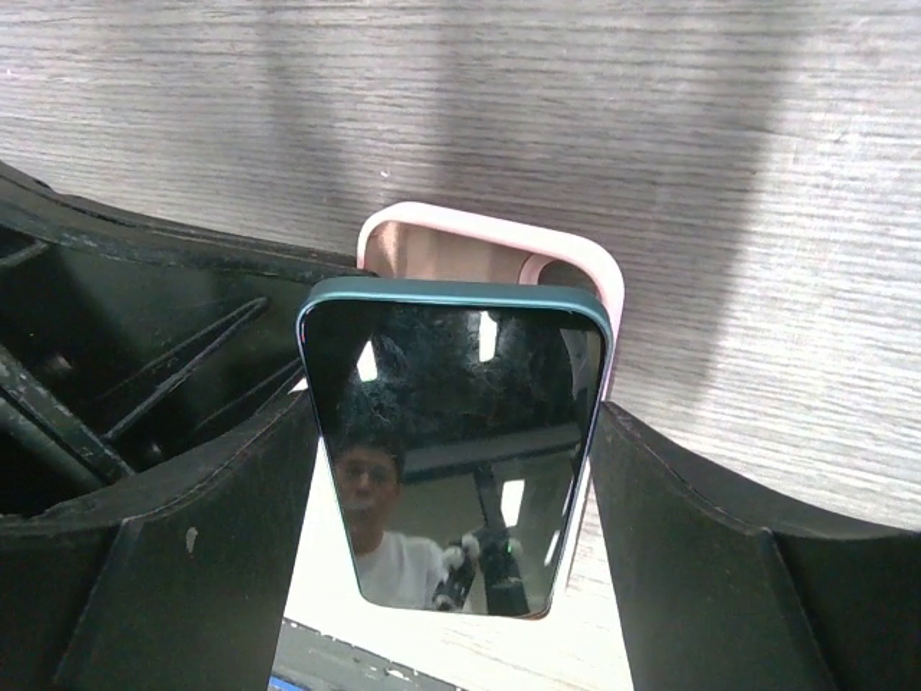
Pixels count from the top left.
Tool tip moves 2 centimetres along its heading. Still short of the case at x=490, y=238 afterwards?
Yes.
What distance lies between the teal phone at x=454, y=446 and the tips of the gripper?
Approximately 11 millimetres.
